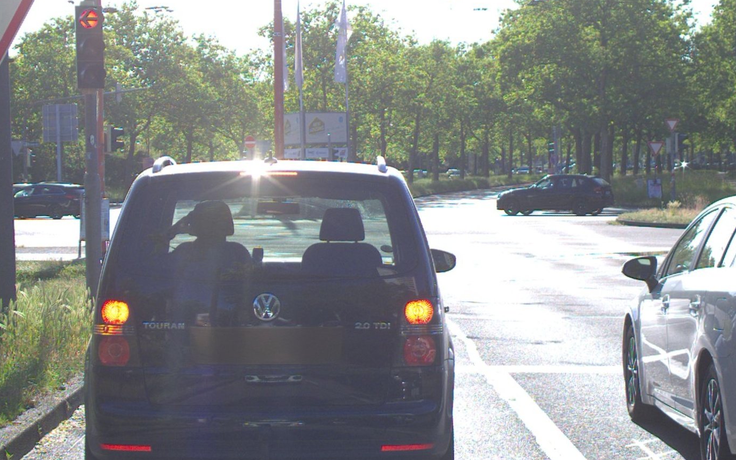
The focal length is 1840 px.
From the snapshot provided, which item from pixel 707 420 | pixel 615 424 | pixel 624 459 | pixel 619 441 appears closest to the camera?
pixel 707 420

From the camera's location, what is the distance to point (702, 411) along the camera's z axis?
9.93 metres

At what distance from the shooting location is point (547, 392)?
44.1 feet

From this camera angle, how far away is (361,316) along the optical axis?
26.0ft

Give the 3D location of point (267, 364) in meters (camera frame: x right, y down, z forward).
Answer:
(-0.44, 0.59, 8.05)

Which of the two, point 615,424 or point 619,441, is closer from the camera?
point 619,441

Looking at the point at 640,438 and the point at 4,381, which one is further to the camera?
the point at 4,381

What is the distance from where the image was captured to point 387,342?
798cm

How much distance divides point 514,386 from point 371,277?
6.14 m

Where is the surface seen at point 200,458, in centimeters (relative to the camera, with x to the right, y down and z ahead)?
(-72, 98, 791)

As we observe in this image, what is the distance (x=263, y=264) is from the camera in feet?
32.3

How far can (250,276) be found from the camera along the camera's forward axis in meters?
9.70

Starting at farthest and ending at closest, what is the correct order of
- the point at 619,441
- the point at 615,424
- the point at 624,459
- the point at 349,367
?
the point at 615,424 → the point at 619,441 → the point at 624,459 → the point at 349,367

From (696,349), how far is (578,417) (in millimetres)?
2358

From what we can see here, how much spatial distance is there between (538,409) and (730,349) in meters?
3.56

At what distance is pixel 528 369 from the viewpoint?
49.7ft

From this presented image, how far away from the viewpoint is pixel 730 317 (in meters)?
9.00

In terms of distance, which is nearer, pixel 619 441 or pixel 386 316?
pixel 386 316

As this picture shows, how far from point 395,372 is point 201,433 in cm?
88

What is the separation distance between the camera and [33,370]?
12.9 meters

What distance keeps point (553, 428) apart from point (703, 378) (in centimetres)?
188

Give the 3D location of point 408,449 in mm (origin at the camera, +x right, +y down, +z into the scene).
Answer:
(175, 949, 8002)

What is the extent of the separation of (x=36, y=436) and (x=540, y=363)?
6.36m
